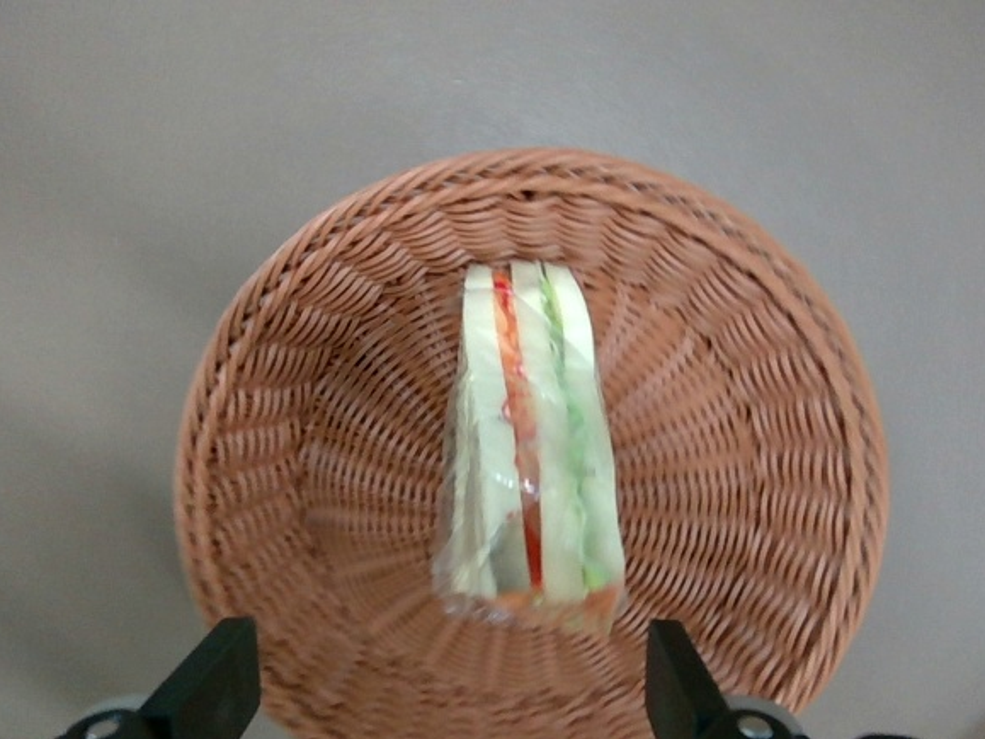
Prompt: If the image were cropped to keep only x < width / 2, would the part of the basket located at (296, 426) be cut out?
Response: No.

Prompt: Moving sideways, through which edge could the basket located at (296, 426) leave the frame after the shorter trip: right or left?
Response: Left.

